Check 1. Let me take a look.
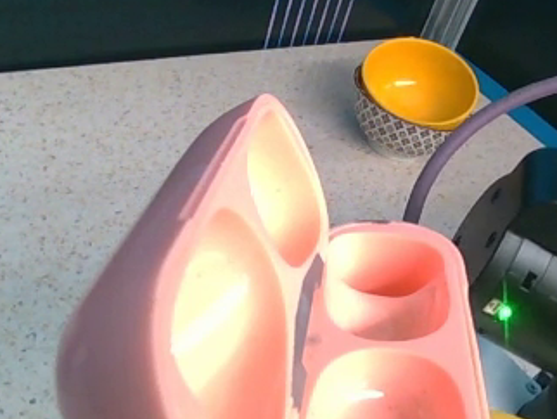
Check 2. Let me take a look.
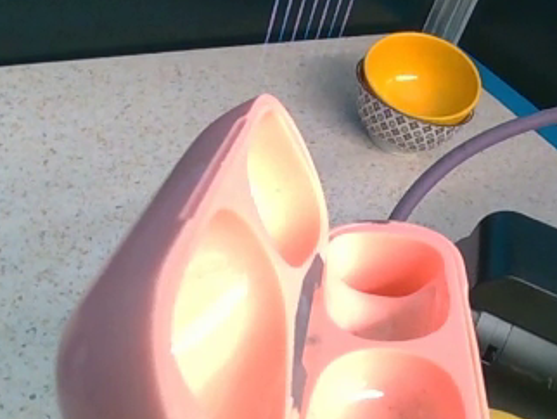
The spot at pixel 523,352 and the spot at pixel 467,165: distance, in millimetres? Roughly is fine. 458mm
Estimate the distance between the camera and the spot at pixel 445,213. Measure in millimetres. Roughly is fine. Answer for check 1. 601mm
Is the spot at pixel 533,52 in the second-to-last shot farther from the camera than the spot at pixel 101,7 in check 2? yep
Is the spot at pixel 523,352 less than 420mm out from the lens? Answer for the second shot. yep
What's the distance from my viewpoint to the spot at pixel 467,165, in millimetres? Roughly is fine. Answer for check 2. 643mm
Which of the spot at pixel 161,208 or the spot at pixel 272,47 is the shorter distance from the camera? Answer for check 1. the spot at pixel 161,208
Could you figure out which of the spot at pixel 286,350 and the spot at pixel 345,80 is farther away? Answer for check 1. the spot at pixel 345,80
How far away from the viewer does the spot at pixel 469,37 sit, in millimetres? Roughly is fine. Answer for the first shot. 883mm
